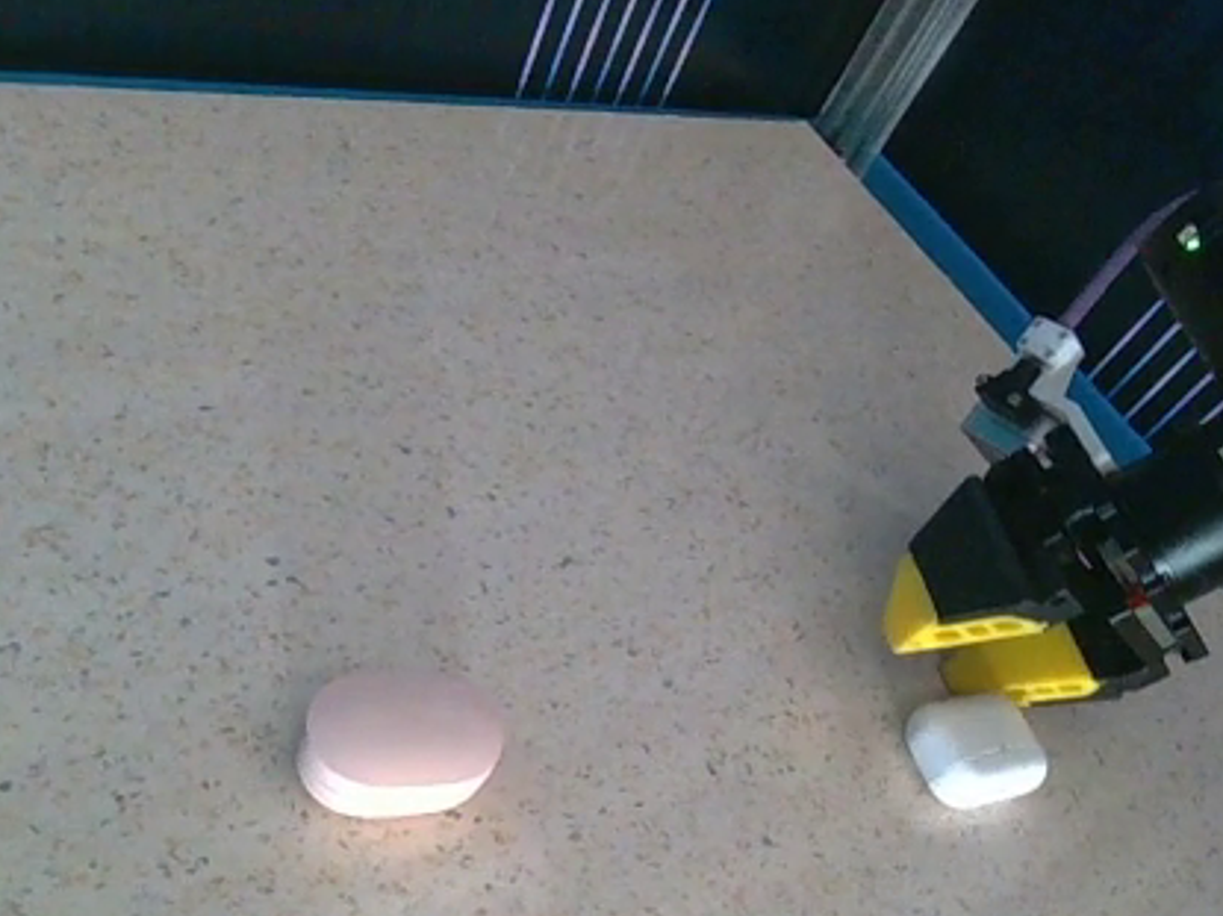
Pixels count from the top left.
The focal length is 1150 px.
Question: To find the pink case at (402, 740) in a copy of this photo flipped top-to-bottom, should you look on the right or left?
Answer: Left.

Question: A puck slides from the pink case at (402, 740) horizontally toward the right border of the image. Will it go over the image's central vertical line?
Answer: Yes.

